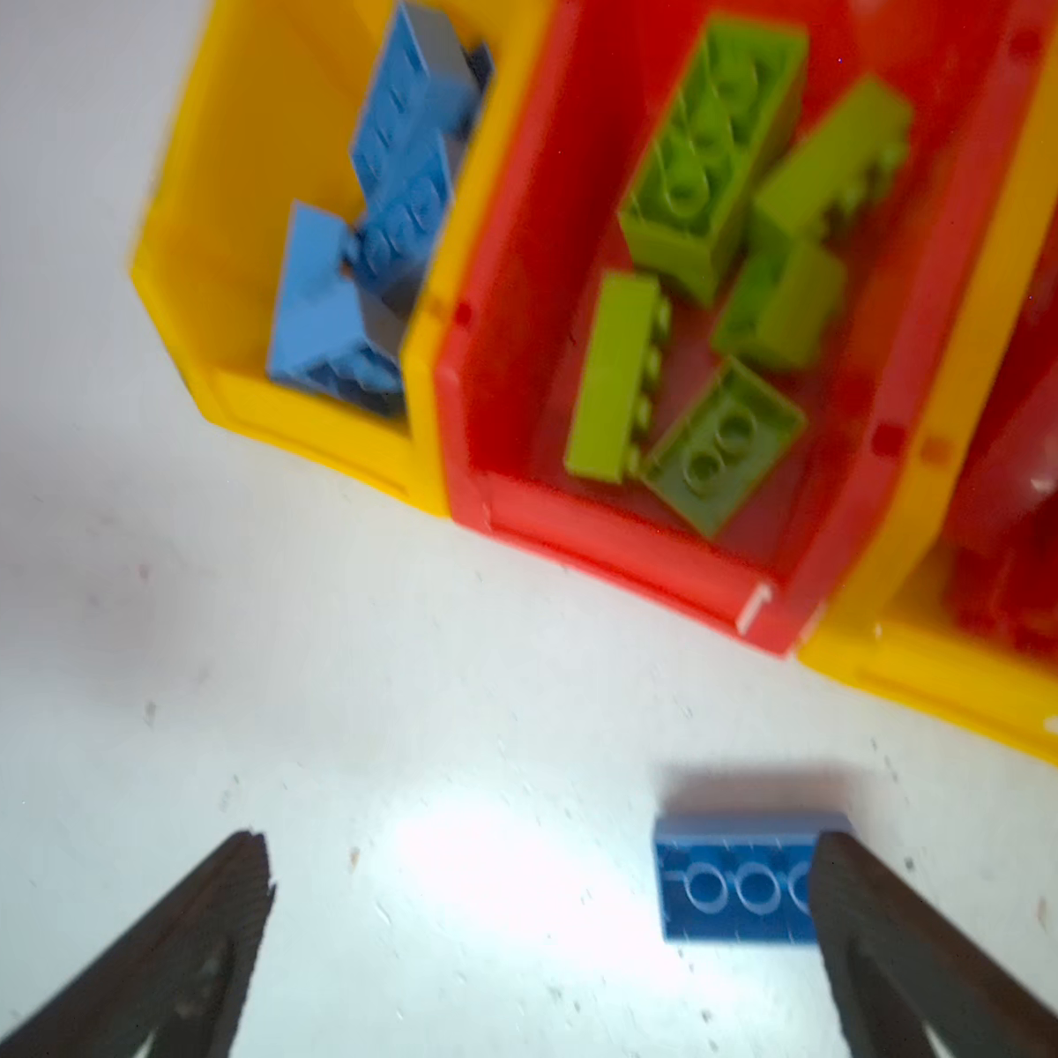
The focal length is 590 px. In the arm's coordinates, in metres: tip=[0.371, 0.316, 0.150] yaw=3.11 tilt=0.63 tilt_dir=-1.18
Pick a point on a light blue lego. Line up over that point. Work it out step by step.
Light blue lego: pixel (420, 97)
Where the gripper would land: (630, 705)
Gap right in the image ~ -0.061 m
Gap up in the image ~ 0.201 m
Image right, in the arm's axes = (cos(yaw), sin(yaw)) = (cos(3.11), sin(3.11)) = (-1.000, 0.032)
Image up, in the arm's axes = (-sin(yaw), cos(yaw)) = (-0.032, -1.000)
Move = gap right * image right + gap up * image up = -0.061 * (-1.000, 0.032) + 0.201 * (-0.032, -1.000) = (0.055, -0.203) m
Target = tip + move = (0.371, 0.316) + (0.055, -0.203) = (0.426, 0.113) m
Distance to move = sqrt(0.055**2 + (-0.203)**2) = 0.210 m
Lined up before the move (within 0.02 m)? 0.210 >= 0.02, so no
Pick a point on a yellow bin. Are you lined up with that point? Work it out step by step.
Yellow bin: pixel (274, 93)
Where the gripper would land: (630, 705)
Gap right in the image ~ -0.118 m
Gap up in the image ~ 0.211 m
Image right, in the arm's axes = (cos(yaw), sin(yaw)) = (cos(3.11), sin(3.11)) = (-1.000, 0.032)
Image up, in the arm's axes = (-sin(yaw), cos(yaw)) = (-0.032, -1.000)
Move = gap right * image right + gap up * image up = -0.118 * (-1.000, 0.032) + 0.211 * (-0.032, -1.000) = (0.111, -0.215) m
Target = tip + move = (0.371, 0.316) + (0.111, -0.215) = (0.482, 0.101) m
Distance to move = sqrt(0.111**2 + (-0.215)**2) = 0.242 m
Lined up (within 0.02 m)? 0.242 >= 0.02, so no
